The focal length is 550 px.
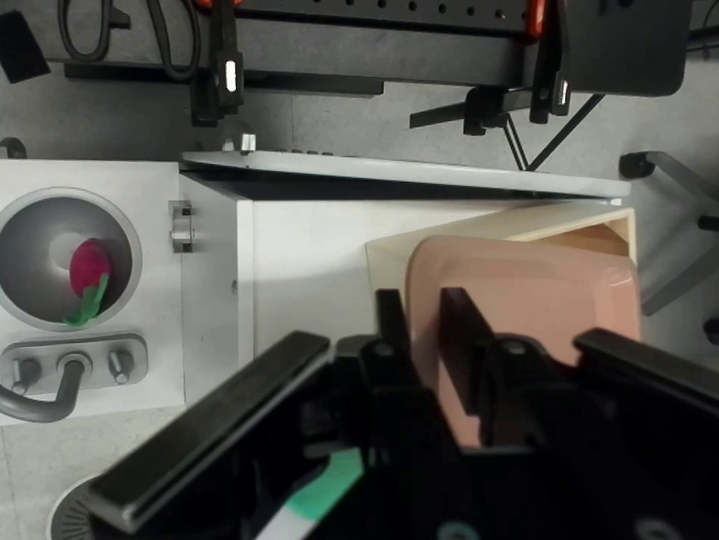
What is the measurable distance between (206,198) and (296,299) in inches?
5.41

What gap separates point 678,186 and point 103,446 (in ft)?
5.16

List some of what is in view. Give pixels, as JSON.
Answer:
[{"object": "tray", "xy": [547, 292]}]

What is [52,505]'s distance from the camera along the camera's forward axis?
1.10m

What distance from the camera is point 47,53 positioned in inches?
13.82

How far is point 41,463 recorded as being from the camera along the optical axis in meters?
1.08

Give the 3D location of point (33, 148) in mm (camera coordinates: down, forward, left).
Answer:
(-218, 957, 585)

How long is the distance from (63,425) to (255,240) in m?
1.01

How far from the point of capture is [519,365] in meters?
0.12

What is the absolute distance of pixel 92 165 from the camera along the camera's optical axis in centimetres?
59.6

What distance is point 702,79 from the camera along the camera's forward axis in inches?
59.81

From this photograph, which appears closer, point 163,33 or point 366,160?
point 366,160

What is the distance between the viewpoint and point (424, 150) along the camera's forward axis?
123.9cm

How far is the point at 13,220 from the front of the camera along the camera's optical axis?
58.9 centimetres

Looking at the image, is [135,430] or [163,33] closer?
[163,33]

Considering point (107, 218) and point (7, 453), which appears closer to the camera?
point (107, 218)

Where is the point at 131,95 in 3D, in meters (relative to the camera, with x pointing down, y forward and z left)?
(-0.319, 0.987, 0.419)

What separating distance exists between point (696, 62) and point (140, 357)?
1.57 m
